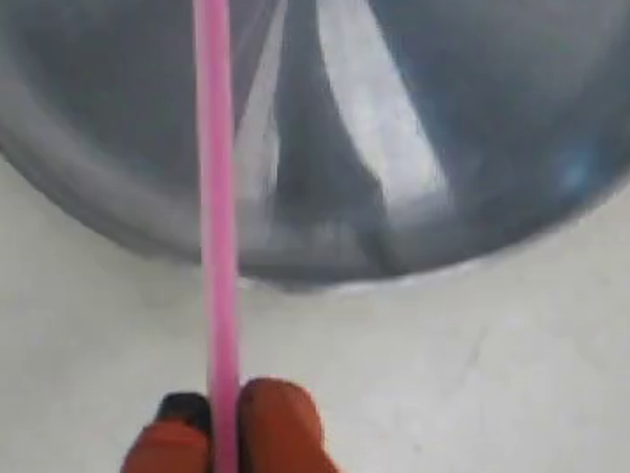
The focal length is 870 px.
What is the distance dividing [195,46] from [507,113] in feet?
0.332

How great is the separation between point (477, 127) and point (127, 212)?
0.373 feet

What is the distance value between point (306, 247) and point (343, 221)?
0.048 feet

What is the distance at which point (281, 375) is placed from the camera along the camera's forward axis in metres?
0.279

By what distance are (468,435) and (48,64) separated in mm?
178

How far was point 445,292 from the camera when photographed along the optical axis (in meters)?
0.284

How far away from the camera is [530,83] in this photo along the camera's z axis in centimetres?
28.3

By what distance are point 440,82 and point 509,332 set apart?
0.082 m

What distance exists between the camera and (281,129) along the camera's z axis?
0.278 m

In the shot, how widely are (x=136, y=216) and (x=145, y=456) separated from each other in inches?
7.13

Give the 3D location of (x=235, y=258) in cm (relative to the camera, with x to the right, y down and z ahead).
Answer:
(-2.5, 0.7, 27.3)

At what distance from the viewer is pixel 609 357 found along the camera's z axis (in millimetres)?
287

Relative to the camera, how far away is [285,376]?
0.279 metres

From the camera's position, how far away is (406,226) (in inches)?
10.92

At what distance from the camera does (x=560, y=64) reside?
0.284 m

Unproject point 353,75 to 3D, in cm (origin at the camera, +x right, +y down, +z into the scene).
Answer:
(1.2, -5.2, 28.0)

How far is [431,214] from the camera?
0.278 metres

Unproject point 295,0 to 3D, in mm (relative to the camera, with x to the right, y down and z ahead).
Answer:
(-6, -75, 278)
